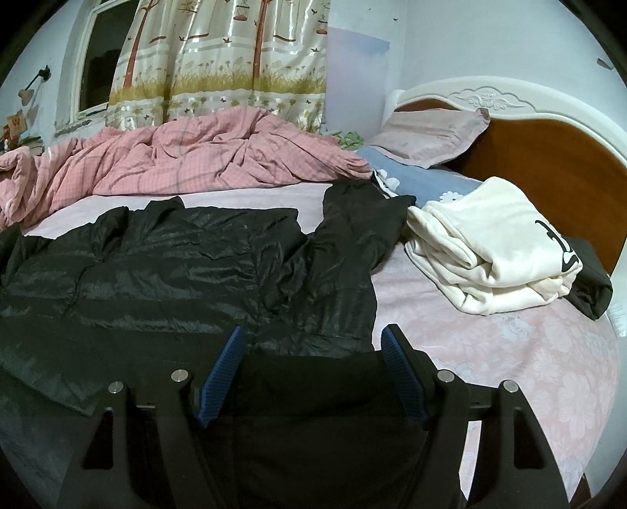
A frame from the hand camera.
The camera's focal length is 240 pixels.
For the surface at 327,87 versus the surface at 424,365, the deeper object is the surface at 327,87.
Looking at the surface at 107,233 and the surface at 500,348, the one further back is the surface at 107,233.
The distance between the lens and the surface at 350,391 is 13 cm.
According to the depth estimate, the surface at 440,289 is 28 cm from the camera.
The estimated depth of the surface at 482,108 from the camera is 57 cm.
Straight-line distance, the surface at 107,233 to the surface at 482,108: 111 cm.
